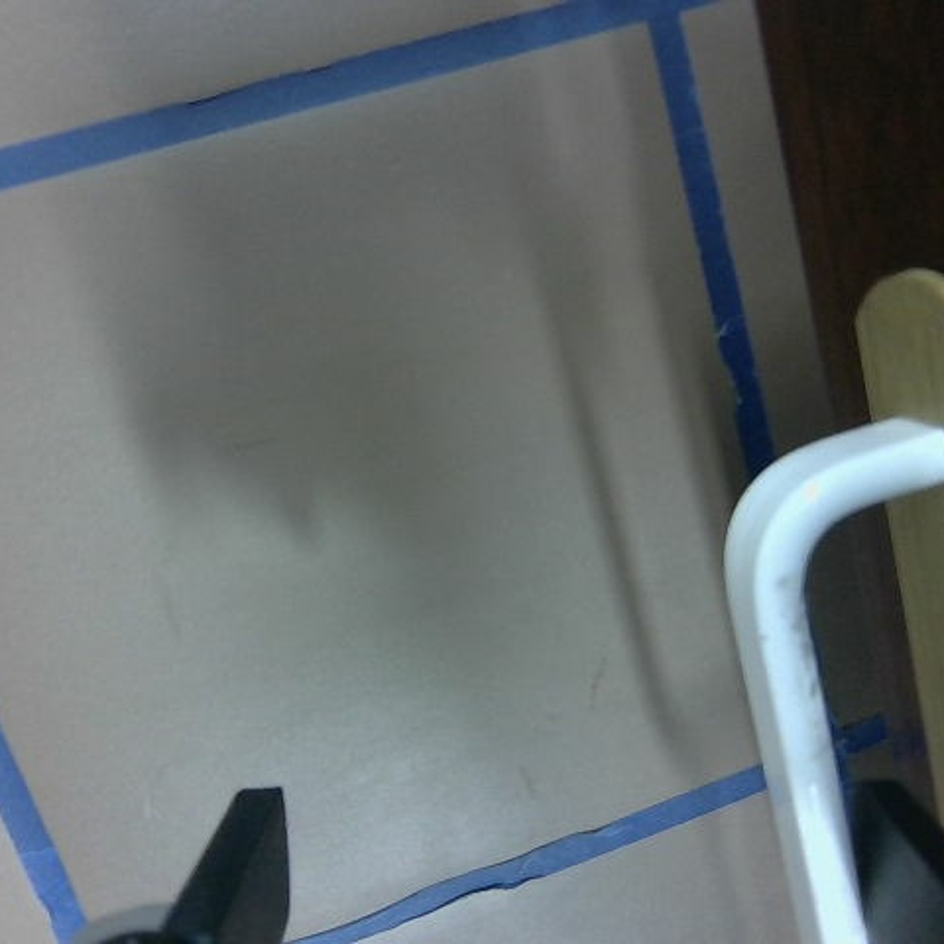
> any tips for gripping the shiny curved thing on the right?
close the jaws across its straight part
> How far should you strafe to line up with the white bent handle at (799, 649)?
Right: 0.044 m.
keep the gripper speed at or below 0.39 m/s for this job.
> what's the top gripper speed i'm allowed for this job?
the top gripper speed is 0.39 m/s.
> From the camera, how far is the white bent handle at (799, 649)?
About 0.168 m.
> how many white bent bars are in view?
there's one white bent bar.
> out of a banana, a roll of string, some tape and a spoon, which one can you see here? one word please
tape
